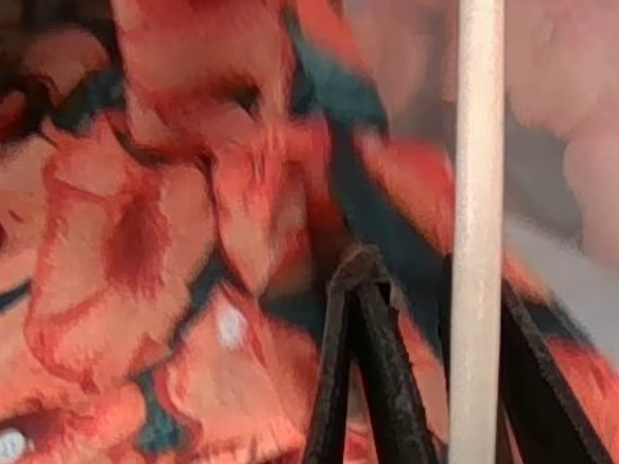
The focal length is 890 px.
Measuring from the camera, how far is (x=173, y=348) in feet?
1.016

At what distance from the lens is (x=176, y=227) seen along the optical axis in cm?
35.0

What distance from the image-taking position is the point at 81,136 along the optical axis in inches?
16.02

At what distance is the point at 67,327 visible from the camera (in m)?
0.333

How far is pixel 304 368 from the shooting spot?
0.278 meters

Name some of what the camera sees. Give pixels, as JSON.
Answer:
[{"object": "hanger", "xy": [478, 162]}]
